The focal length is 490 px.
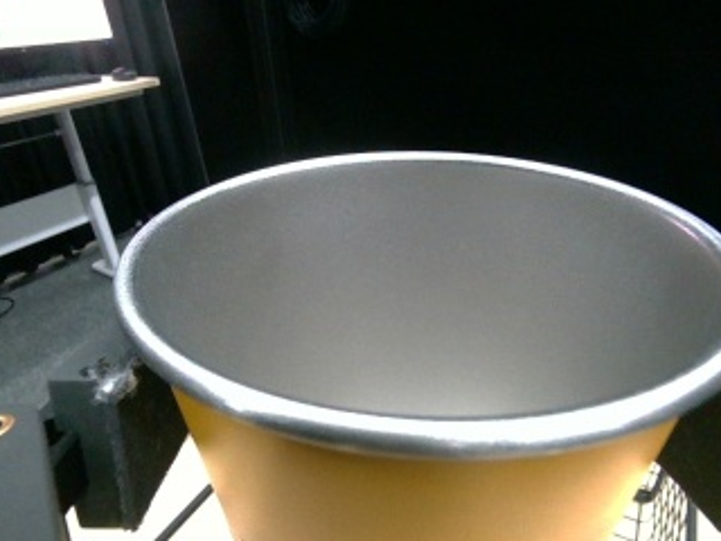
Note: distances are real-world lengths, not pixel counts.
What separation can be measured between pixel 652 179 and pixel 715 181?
0.118 m

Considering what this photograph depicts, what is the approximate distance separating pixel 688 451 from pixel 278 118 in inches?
61.74

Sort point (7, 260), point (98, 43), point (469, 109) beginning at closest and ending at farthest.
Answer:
point (469, 109) → point (98, 43) → point (7, 260)

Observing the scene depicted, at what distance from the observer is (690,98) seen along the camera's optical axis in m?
1.004

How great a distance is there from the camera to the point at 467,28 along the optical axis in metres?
1.206

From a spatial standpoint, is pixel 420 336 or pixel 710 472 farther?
pixel 420 336

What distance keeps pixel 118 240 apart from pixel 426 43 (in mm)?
1704

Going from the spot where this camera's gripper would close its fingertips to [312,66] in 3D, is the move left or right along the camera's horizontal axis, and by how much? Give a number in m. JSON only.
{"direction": "left", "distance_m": 0.159}

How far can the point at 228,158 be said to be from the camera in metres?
1.487

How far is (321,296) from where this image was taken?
0.093 m

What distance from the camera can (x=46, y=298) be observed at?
6.134 feet

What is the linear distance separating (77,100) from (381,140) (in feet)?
2.866

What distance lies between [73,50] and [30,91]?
344 mm

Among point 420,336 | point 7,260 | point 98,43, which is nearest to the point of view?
point 420,336

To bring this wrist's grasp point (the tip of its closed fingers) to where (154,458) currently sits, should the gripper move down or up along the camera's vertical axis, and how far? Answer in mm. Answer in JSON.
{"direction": "down", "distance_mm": 22}

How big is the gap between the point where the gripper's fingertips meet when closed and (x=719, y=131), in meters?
1.179

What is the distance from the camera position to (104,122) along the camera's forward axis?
2092mm

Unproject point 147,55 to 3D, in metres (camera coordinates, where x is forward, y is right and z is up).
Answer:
(1.957, -0.859, 0.868)

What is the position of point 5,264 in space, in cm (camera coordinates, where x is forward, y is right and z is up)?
(200.7, -147.3, 2.4)

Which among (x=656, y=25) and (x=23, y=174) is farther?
(x=23, y=174)

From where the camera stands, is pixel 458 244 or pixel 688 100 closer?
pixel 458 244

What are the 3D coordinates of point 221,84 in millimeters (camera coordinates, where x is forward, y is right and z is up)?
(1408, -401, 537)

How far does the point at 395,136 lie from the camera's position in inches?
56.73

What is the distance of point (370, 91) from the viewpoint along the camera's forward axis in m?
1.431

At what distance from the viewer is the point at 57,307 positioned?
1.806 m

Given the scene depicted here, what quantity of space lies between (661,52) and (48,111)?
1.496 meters

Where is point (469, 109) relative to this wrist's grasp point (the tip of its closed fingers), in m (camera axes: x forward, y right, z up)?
(1.172, 0.278, 0.431)
